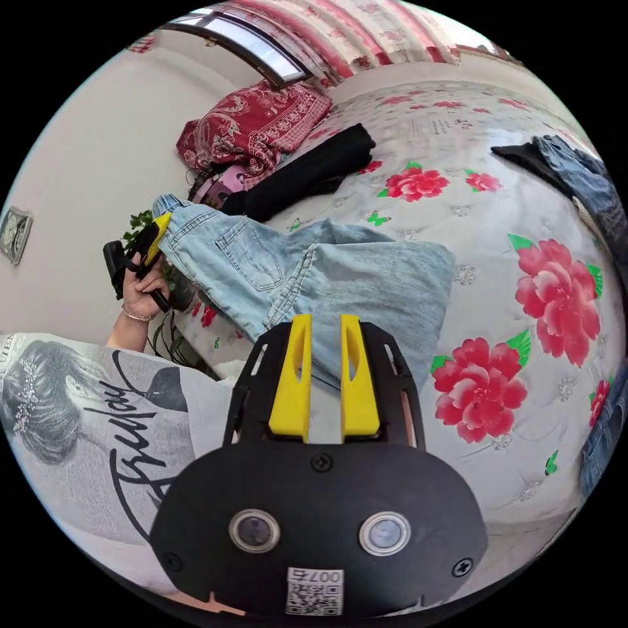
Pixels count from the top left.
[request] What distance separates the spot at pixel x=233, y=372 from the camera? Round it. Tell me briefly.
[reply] Around 21 inches.
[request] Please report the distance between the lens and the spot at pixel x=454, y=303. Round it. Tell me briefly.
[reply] 10 inches.
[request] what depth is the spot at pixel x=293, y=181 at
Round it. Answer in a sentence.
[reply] It's roughly 23 inches from the lens.
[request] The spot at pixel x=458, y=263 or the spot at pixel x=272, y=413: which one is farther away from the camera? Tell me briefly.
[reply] Farther: the spot at pixel x=458, y=263
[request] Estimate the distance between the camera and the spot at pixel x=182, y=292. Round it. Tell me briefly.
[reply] Approximately 33 inches.
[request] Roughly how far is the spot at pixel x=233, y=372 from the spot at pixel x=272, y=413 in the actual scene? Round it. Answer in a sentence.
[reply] I'd say 21 inches.
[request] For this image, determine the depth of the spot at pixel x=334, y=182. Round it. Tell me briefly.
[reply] About 20 inches from the camera.
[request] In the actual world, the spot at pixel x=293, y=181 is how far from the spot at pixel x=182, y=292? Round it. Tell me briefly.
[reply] Close to 31 inches.
